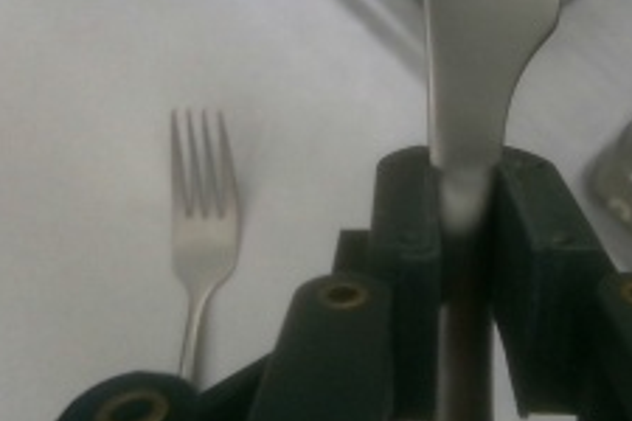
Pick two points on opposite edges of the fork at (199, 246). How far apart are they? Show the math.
Actual size ≈ 2.3 cm
Endpoints: (172, 247), (236, 245)
Size in the image = sqrt((236 - 172)^2 + (247 - 245)^2) = 64 px
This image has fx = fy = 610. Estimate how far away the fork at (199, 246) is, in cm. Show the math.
Distance from the camera = focal length * actual size / size in the image = 610 * 2.3 / 64 = 21.9 cm
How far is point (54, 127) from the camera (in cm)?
23.0
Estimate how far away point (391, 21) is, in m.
0.24
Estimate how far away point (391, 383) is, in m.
0.06
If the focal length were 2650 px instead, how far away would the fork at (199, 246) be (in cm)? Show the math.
Distance from the camera = focal length * actual size / size in the image = 2650 * 2.3 / 64 = 95.2 cm
